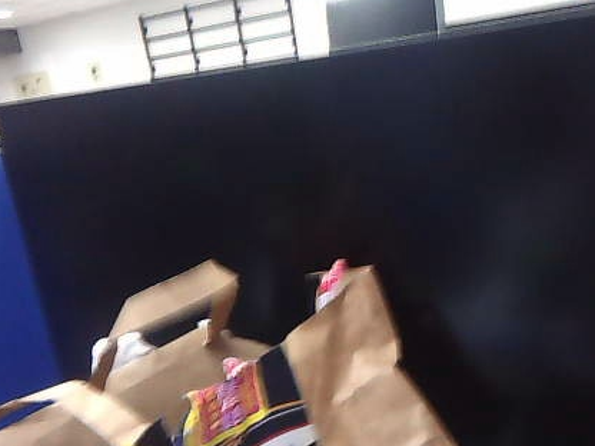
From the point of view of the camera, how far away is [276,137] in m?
0.55

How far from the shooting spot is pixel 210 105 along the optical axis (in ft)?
1.85

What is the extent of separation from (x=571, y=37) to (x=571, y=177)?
10.3 cm

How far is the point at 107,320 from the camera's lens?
2.148 feet

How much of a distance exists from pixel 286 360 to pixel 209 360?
6.4cm

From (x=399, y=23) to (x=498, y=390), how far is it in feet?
1.55

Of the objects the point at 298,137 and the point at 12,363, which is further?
the point at 12,363

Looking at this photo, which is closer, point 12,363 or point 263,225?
point 263,225

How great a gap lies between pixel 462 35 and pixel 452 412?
31.8 cm

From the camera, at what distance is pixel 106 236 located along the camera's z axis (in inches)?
24.88

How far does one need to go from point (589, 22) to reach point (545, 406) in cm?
30.8

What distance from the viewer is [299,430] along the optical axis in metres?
0.41

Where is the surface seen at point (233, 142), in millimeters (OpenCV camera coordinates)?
(-54, -69, 567)

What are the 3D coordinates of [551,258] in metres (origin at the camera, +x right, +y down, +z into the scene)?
(0.201, 0.028, 0.503)

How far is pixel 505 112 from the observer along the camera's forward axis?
0.49m

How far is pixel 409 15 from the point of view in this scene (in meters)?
0.79

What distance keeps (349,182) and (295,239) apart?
0.237ft

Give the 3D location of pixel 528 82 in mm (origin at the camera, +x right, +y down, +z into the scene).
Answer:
(173, -106, 479)

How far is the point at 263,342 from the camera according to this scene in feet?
1.98

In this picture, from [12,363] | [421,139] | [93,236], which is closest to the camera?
[421,139]

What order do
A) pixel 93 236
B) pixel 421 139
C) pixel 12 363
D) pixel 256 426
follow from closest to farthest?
1. pixel 256 426
2. pixel 421 139
3. pixel 93 236
4. pixel 12 363

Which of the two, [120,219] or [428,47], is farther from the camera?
[120,219]

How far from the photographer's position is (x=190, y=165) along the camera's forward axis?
0.58m
